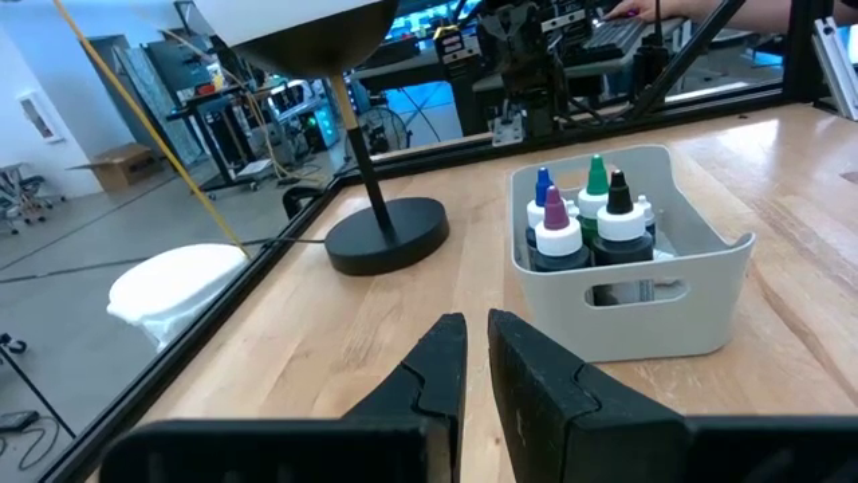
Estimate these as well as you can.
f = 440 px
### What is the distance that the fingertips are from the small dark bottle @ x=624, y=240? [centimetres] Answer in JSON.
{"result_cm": 19.3}

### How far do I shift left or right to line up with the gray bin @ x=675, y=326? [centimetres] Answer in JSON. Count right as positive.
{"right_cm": 13.8}

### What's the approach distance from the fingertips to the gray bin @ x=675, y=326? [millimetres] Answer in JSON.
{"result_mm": 136}

